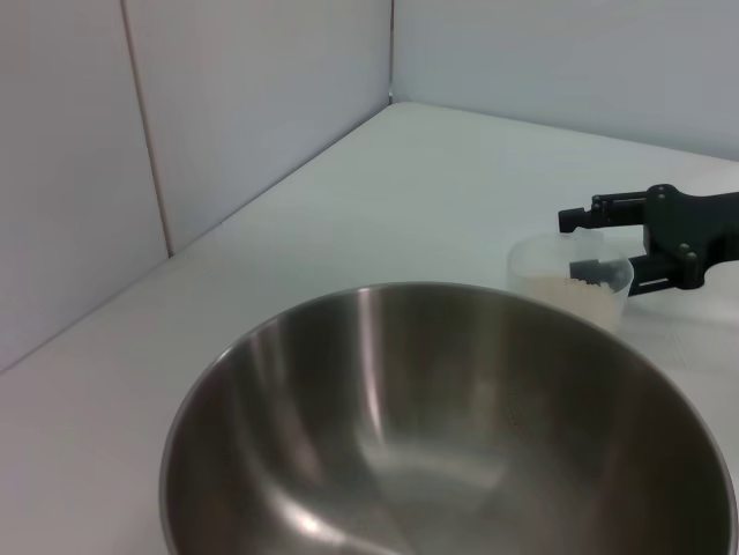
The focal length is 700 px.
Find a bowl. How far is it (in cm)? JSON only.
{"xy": [450, 429], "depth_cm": 38.7}
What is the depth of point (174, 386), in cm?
44.1
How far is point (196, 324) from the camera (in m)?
0.492
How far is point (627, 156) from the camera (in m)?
0.693
